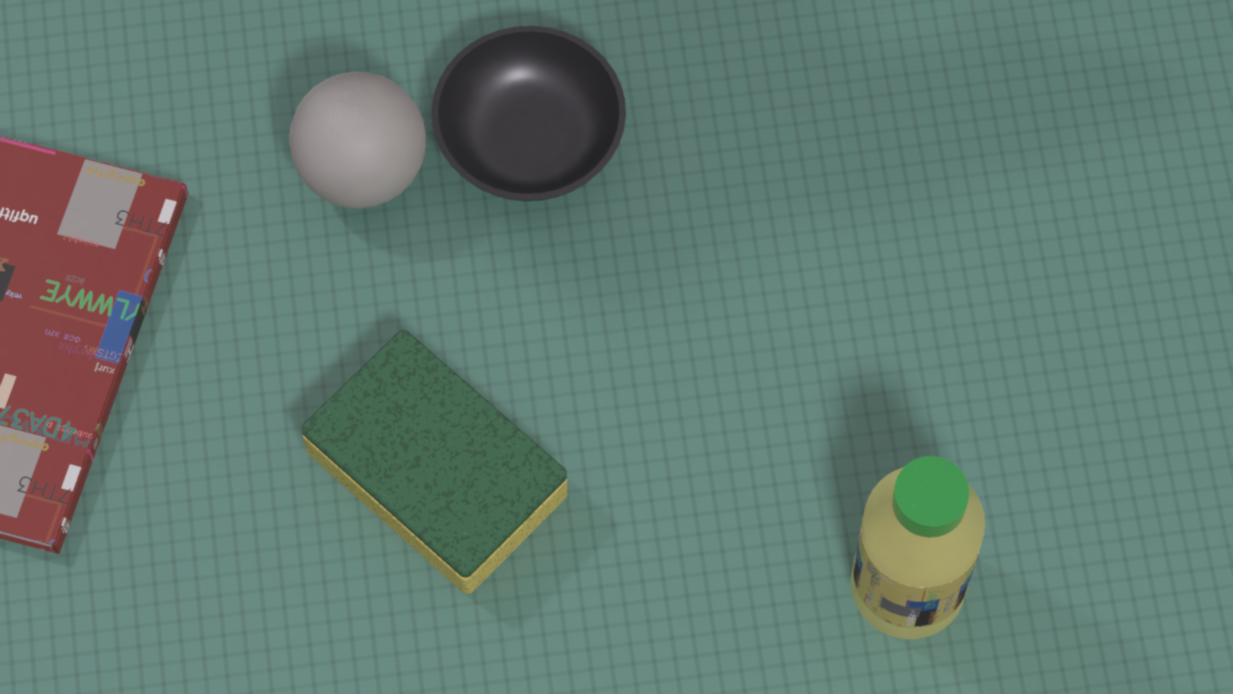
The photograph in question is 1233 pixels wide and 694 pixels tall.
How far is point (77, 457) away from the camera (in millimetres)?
1486

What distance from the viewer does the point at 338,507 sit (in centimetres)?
149.1

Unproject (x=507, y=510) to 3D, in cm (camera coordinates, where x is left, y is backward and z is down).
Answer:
(4.6, -146.0, 6.9)

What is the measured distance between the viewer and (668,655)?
1.465 metres

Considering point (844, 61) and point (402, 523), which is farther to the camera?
point (844, 61)

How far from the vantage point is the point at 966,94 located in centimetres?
156.9

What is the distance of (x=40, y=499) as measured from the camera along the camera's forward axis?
147.9 cm

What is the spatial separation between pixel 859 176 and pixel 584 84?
13.1cm

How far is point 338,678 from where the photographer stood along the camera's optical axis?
1461mm

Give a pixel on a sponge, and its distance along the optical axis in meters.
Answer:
(435,461), 1.469 meters

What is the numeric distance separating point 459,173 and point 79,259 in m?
0.173

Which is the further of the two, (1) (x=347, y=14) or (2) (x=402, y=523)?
(1) (x=347, y=14)

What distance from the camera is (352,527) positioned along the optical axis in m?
1.487

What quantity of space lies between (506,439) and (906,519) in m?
0.195

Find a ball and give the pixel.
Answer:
(357, 140)

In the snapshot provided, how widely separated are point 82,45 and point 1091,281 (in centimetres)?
47.2

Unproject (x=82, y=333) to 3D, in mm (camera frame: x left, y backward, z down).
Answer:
(234, -1509, -6)

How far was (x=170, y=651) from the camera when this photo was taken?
1.465 meters
